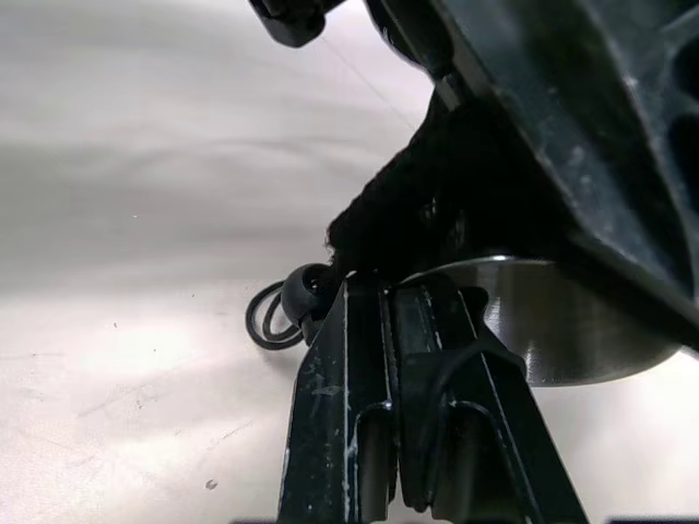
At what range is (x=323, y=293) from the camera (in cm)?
10.4

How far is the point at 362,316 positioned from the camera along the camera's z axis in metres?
0.072

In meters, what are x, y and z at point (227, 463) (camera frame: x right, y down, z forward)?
(-0.030, 0.053, 0.111)

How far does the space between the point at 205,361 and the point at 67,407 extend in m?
0.036

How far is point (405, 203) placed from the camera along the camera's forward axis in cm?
8.2

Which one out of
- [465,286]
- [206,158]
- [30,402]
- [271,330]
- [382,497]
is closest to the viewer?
[382,497]

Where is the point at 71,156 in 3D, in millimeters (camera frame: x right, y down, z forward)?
(-112, -43, 175)

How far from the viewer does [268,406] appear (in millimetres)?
124

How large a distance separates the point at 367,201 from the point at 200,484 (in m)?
0.081

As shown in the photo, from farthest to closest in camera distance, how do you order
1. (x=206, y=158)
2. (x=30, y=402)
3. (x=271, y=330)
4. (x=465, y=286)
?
(x=206, y=158) → (x=271, y=330) → (x=30, y=402) → (x=465, y=286)

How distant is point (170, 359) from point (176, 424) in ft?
0.065

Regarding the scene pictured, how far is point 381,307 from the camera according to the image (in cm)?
7.6

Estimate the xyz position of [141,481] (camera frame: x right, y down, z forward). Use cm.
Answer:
(-4.9, 5.3, 10.2)

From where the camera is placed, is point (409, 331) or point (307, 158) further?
point (307, 158)

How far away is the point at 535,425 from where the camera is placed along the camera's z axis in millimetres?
57

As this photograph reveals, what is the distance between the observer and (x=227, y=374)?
0.418 ft

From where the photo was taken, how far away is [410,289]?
0.081 m

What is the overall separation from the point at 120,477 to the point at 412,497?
0.251 feet

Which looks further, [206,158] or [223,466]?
[206,158]

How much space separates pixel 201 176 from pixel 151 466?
12.3 cm

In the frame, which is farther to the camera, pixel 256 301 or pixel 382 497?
pixel 256 301

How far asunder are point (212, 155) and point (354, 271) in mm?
137

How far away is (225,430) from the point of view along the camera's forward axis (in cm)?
11.6
